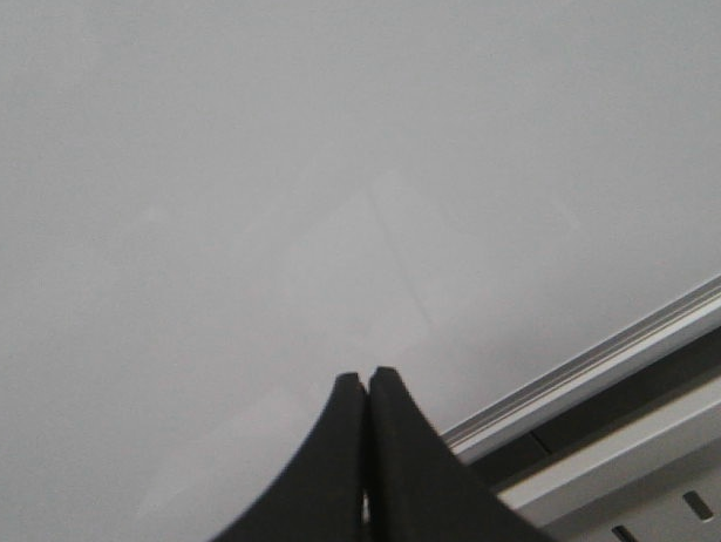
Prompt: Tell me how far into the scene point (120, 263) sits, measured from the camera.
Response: 24.7 centimeters

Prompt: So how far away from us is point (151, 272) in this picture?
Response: 24.8 centimeters

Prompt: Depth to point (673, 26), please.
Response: 19.5 centimeters

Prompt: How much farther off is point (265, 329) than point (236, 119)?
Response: 3.8 centimeters

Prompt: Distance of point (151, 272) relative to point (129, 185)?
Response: 3.8 centimeters

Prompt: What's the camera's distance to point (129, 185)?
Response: 23.2 centimeters

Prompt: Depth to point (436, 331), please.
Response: 25.1 centimeters

